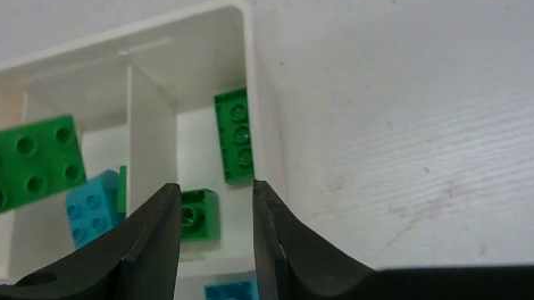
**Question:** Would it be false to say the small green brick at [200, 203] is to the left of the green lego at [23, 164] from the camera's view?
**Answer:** Yes.

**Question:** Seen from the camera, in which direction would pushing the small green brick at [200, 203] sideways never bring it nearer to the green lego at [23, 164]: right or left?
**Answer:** Right.

